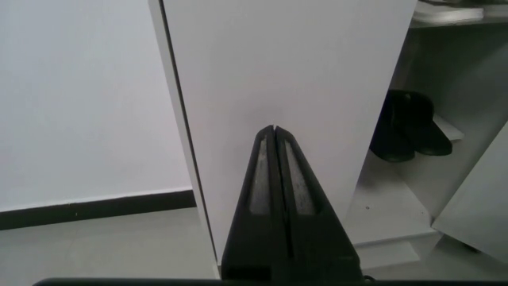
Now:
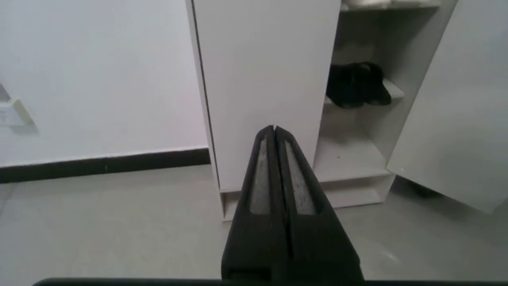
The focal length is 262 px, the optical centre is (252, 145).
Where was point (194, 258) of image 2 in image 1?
out of view
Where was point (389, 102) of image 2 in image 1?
[449, 151]
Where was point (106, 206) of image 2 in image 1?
[74, 267]
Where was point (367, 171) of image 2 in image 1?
[406, 229]
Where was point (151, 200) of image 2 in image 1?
[130, 259]
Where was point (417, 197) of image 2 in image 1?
[464, 253]
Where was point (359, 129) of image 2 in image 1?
[389, 167]
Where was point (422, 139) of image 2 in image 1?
[493, 201]
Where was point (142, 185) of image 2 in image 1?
[120, 237]
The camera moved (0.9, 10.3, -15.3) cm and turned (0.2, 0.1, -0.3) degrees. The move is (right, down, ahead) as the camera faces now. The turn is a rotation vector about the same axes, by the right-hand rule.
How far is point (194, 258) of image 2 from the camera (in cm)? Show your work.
Match in image 1: out of view, so can't triangulate
Estimated depth ≈ 62.2 cm
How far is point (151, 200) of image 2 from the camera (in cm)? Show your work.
Match in image 1: (130, 259)
Lens distortion: small
Corrected for the turn = (130, 259) rotated by (-0.2, -0.1, 0.3) degrees = (129, 260)
Parallax in y = 260 − 200 = 60 px
Pixels from centre = 260 − 145 = 115 px
Depth = (focal length × move down − pixels from centre × move ahead) ÷ parallax = (262 × 10.3 − 115 × (-15.3)) ÷ 60 = (2698.6 − (-1759.5)) ÷ 60 = 4458.1 ÷ 60 = 74.3 cm
